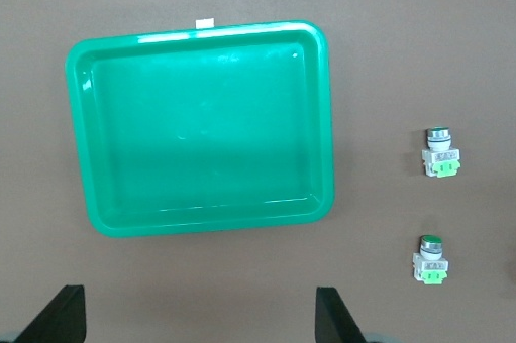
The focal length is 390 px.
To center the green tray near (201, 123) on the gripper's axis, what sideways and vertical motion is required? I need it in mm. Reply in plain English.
The in-plane displacement from the gripper axis to the green tray near (201, 123) amounts to 24 millimeters left and 62 millimeters up.
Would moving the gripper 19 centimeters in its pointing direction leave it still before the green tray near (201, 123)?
Yep
